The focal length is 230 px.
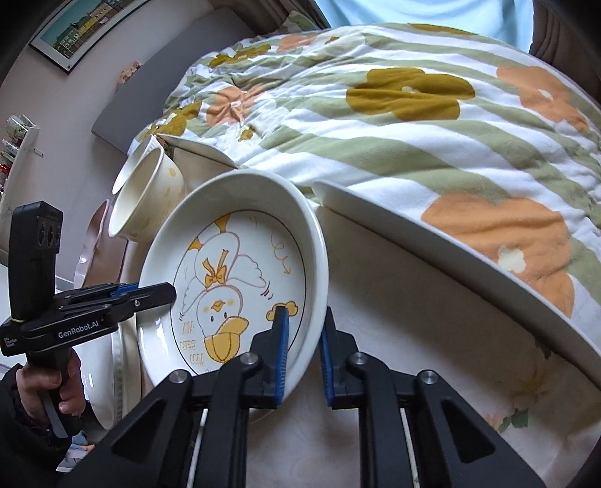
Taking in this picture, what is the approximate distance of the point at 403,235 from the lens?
99 millimetres

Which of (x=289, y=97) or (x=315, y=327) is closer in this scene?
(x=315, y=327)

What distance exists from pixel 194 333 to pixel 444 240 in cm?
16.8

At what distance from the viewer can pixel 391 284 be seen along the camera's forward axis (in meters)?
0.111

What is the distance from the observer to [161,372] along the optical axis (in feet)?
0.419

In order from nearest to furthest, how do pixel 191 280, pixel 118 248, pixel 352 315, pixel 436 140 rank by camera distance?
pixel 352 315
pixel 191 280
pixel 118 248
pixel 436 140

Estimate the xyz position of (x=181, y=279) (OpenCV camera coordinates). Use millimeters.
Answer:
(-101, 19, 176)

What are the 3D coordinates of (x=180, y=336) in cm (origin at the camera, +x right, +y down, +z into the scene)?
(-9.5, 6.3, 15.6)

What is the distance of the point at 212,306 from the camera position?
15.6 centimetres

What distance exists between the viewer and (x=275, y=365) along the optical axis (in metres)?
0.077

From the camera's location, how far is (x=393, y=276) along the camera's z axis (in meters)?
0.112

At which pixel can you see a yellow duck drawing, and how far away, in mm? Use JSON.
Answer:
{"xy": [239, 258], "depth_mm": 159}

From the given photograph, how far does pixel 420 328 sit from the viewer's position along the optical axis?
0.099 metres

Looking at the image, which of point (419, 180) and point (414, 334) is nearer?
point (414, 334)

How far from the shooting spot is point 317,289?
9.8cm

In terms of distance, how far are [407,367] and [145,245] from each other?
30.5 centimetres

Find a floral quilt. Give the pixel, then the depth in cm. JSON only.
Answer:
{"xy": [413, 113], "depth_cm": 34.5}

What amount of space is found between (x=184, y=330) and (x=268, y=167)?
1.213ft

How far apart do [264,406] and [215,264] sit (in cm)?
12.4
